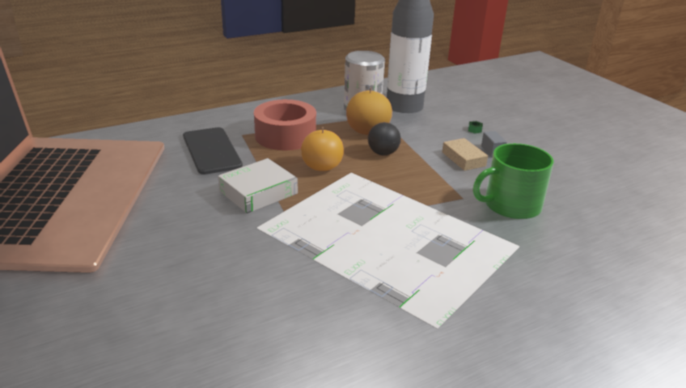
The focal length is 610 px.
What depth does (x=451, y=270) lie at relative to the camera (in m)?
0.790

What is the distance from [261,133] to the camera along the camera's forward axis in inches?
41.51

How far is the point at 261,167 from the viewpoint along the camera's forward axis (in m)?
0.944

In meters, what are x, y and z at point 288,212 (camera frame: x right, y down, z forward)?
(-0.079, 0.028, 0.890)

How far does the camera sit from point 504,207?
2.940ft

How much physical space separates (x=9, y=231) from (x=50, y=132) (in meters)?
1.799

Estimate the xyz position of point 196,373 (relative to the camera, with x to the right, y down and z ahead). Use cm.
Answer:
(-15.2, 18.6, 63.2)

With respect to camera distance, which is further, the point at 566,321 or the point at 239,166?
the point at 239,166

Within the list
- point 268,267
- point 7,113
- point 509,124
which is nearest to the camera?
point 268,267

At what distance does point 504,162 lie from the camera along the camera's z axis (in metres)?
0.938

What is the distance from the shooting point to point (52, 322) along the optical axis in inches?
27.06

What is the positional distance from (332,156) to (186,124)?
1.069ft

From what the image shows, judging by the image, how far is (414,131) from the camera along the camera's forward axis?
113.8 cm

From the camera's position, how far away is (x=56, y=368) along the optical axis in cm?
63.2

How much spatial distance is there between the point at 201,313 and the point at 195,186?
288 millimetres

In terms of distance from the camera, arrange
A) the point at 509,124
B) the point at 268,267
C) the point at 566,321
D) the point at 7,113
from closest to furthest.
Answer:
the point at 566,321 → the point at 268,267 → the point at 7,113 → the point at 509,124

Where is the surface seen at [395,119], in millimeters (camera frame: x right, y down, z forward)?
(101, -144, 1180)

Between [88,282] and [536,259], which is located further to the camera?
[536,259]

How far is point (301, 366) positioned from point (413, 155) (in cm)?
50.7

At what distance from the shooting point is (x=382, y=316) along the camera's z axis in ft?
2.342

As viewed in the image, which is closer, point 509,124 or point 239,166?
point 239,166

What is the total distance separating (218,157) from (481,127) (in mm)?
484

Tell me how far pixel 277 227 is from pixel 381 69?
43.2cm
